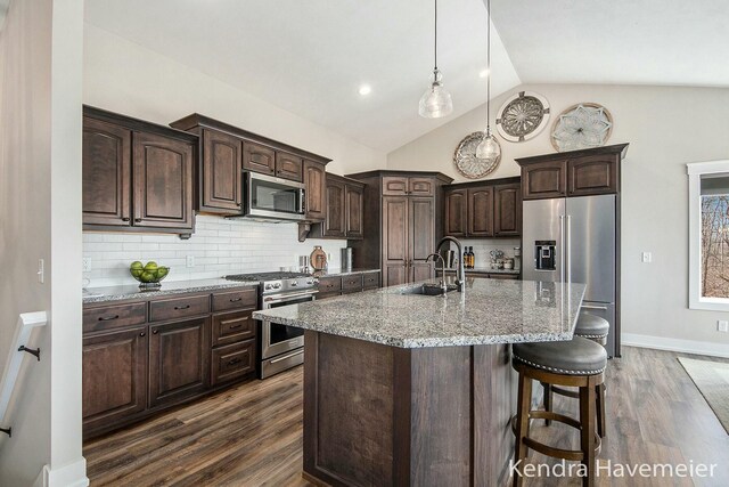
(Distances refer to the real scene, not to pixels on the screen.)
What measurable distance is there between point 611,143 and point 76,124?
5.50 metres

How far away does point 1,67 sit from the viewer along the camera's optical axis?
2666 mm

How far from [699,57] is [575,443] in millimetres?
3842

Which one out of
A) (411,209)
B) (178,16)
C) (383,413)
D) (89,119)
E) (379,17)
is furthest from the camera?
(411,209)

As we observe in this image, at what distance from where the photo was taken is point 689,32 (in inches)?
124

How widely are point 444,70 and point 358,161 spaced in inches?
76.0

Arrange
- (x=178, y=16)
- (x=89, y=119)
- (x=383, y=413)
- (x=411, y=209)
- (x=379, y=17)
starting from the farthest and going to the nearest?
(x=411, y=209) > (x=379, y=17) > (x=178, y=16) > (x=89, y=119) > (x=383, y=413)

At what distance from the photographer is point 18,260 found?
225cm

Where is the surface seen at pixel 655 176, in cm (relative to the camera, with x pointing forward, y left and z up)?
(441, -355, 82)

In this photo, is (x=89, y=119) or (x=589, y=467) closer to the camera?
(x=589, y=467)

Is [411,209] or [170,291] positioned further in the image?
[411,209]

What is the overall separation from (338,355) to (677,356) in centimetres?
441

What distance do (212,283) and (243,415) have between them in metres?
1.10

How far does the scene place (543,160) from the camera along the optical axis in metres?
4.52

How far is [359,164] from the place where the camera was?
593cm

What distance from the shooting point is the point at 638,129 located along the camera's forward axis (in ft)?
14.8

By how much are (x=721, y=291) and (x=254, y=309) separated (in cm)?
522

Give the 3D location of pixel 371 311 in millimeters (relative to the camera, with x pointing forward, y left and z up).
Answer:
(1752, -36, -332)

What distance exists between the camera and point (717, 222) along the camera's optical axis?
4.22 m

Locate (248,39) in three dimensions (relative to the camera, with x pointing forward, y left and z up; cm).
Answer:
(332, 106, 188)

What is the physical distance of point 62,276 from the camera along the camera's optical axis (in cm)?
180

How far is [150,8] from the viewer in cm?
280
